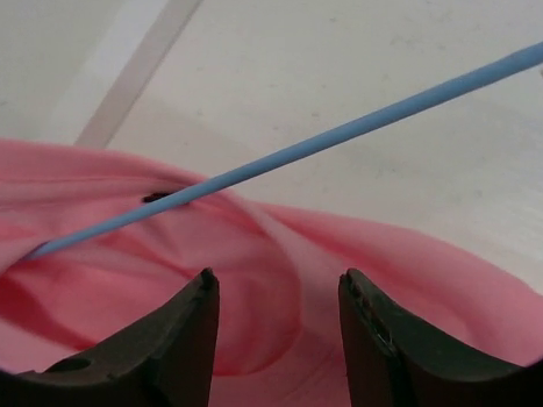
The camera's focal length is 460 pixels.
* **the surface at (179, 95) depth from viewpoint:** 0.255 metres.
* **deeper object, the surface at (314, 8) vs the surface at (233, 362):** The surface at (314, 8).
* **the surface at (511, 29) → the surface at (376, 57) length:** 0.061 metres.
* **Distance (the surface at (179, 95), the surface at (126, 122)):** 0.035 metres.
